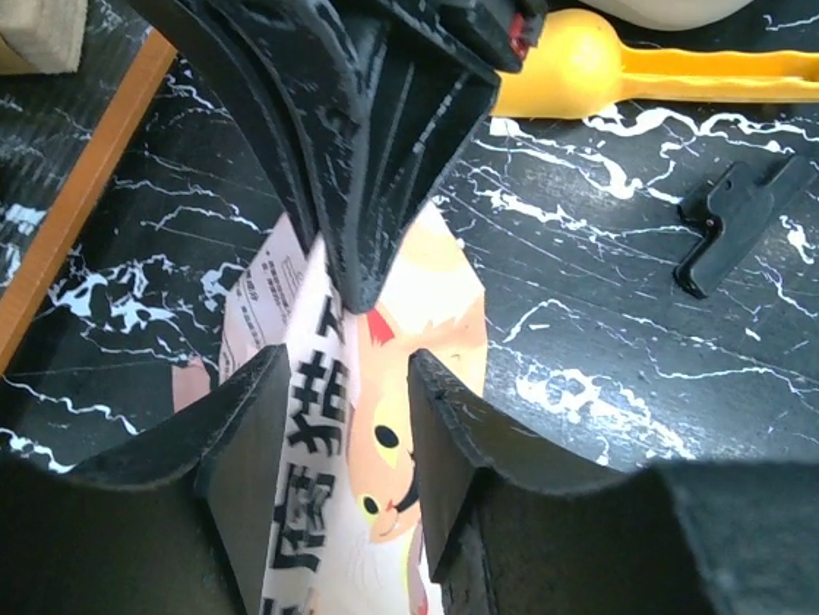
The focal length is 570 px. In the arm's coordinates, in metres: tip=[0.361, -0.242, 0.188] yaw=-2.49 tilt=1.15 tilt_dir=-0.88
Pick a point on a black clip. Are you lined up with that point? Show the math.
Black clip: at (733, 210)
Going straight down, the gripper lands at: (355, 377)
Offset right in the picture ≈ 0.197 m
Offset up in the picture ≈ 0.106 m
Picture right, in the arm's axes = (cos(yaw), sin(yaw)) = (cos(-2.49), sin(-2.49)) = (-0.795, -0.606)
Picture up, in the arm's axes = (-sin(yaw), cos(yaw)) = (0.606, -0.795)
Move = offset right * picture right + offset up * picture up = 0.197 * (-0.795, -0.606) + 0.106 * (0.606, -0.795) = (-0.092, -0.204) m
Goal = tip + move = (0.361, -0.242) + (-0.092, -0.204) = (0.269, -0.446) m
Distance to move = sqrt((-0.092)^2 + (-0.204)^2) = 0.224 m
Lined up (within 0.02 m)? 0.224 >= 0.02, so no
